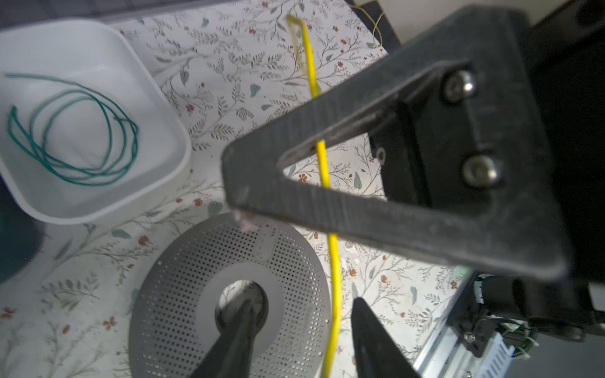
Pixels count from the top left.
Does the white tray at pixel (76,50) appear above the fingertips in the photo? Yep.
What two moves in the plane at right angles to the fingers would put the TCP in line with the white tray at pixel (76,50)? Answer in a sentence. In the wrist camera view, aligning the jaws with the white tray takes a move of 12.0 inches to the left and 4.6 inches up.
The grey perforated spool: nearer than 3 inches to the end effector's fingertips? Nope.
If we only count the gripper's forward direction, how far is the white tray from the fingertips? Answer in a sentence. The remaining forward travel before the fingers are even with the white tray is 11.1 inches.
